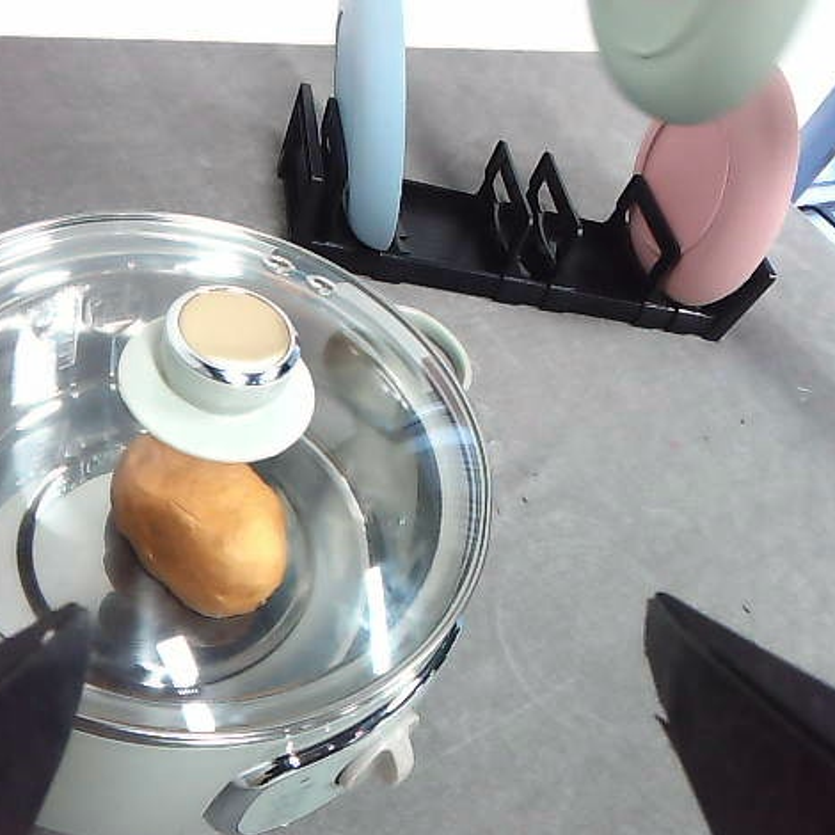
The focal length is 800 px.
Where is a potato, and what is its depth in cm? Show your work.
Location: (201, 523)
Edges: (113, 507), (287, 557)
Size in the image = √((287 - 113)² + (557 - 507)²) = 181 px
Physical size ≈ 8.0 cm
Depth = focal length · physical size / size in the image = 800 · 8.0 / 181 = 35.4 cm
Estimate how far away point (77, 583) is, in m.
0.370
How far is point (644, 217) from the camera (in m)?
0.708
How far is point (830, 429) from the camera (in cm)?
71.8
